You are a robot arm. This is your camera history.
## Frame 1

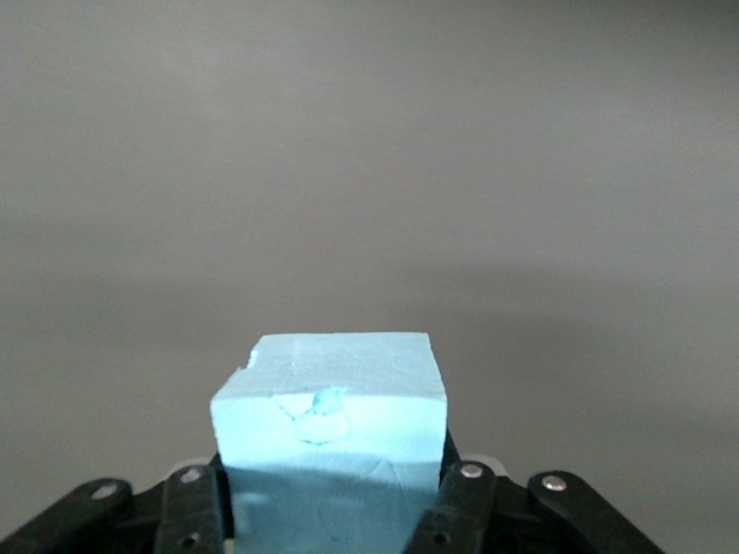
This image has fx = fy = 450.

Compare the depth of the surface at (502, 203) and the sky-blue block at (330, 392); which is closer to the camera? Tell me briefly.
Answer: Looks like the sky-blue block at (330, 392).
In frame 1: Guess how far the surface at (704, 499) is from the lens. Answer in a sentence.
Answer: The depth is 19.6 inches.
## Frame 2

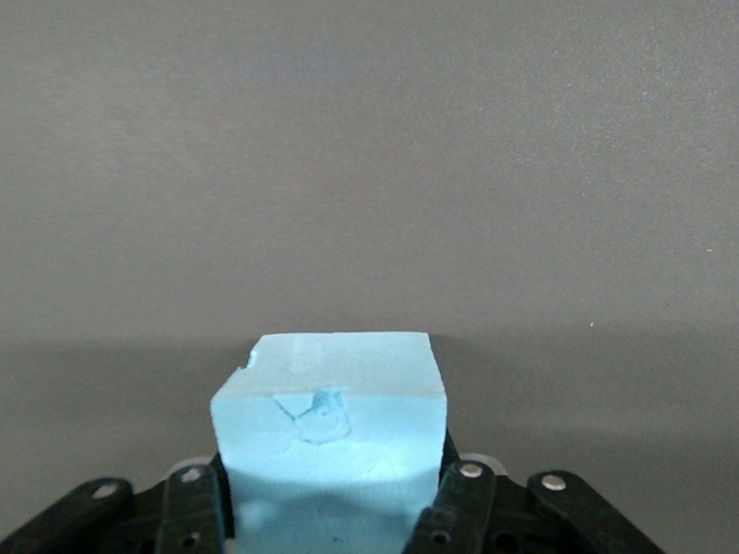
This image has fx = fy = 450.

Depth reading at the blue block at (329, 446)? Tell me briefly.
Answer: 4.6 inches, roughly.
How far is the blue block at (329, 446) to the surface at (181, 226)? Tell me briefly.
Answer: About 4.6 inches.
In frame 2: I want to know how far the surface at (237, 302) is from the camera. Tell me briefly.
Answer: 7.4 inches, roughly.
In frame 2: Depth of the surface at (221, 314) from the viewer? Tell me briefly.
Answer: Close to 7.5 inches.
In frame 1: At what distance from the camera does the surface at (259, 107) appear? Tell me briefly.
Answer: Roughly 15.7 inches from the viewpoint.
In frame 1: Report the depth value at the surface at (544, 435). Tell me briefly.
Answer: About 18.9 inches from the camera.
